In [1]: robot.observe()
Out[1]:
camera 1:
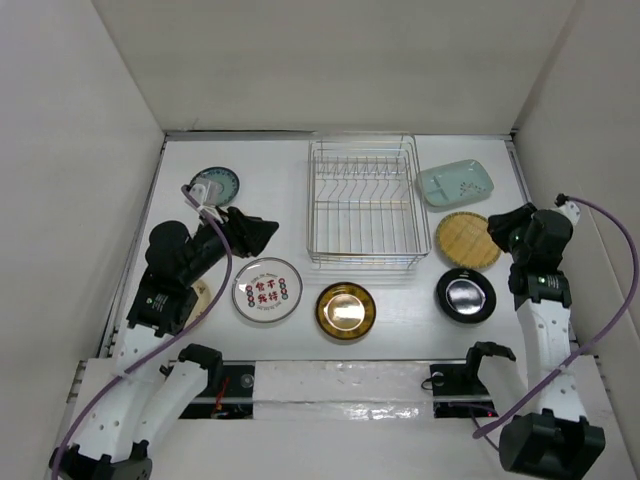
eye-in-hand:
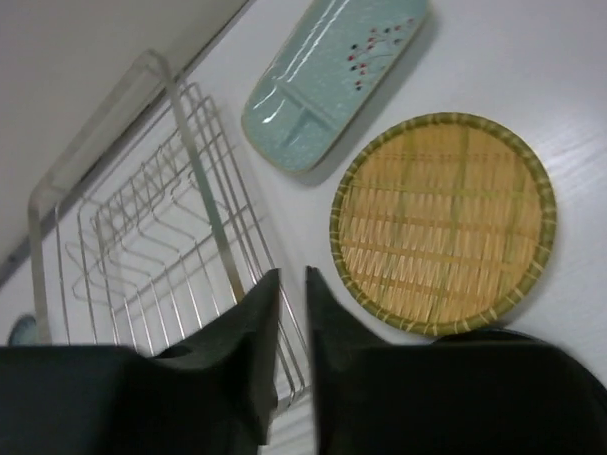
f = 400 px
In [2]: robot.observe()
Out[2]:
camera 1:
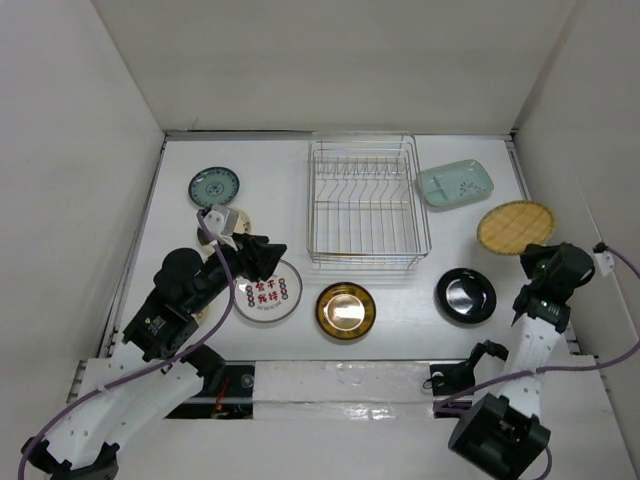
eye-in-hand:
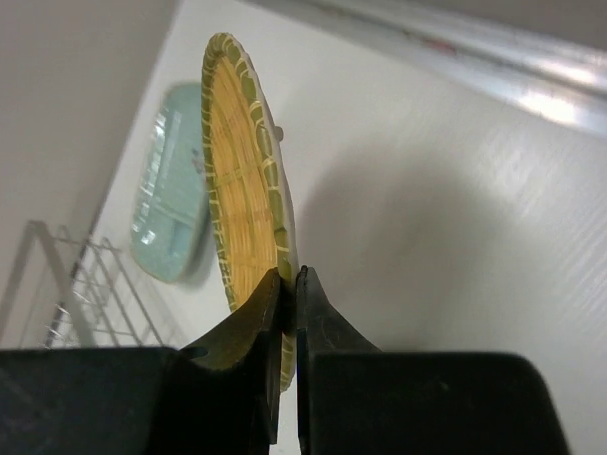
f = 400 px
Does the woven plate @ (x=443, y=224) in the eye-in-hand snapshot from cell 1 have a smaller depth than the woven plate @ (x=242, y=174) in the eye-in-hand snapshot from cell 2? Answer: nope
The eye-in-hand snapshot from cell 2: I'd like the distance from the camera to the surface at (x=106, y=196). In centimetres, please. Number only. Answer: 64.8
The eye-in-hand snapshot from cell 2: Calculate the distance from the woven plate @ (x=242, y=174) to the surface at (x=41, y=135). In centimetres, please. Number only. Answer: 49.3
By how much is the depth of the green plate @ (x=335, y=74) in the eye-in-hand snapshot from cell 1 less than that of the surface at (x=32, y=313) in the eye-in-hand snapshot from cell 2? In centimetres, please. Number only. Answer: 28.4
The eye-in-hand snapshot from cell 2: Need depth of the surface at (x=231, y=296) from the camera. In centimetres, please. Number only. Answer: 24.7
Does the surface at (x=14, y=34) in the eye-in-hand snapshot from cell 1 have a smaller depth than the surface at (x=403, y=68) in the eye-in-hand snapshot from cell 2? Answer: nope
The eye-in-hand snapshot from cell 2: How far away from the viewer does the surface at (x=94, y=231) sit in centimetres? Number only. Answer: 63.2
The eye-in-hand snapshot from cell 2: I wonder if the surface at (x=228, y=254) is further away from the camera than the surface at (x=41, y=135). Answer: nope
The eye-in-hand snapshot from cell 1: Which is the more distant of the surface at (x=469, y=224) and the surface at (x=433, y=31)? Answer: surface at (x=433, y=31)
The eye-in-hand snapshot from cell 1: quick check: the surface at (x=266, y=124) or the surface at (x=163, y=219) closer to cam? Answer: surface at (x=266, y=124)
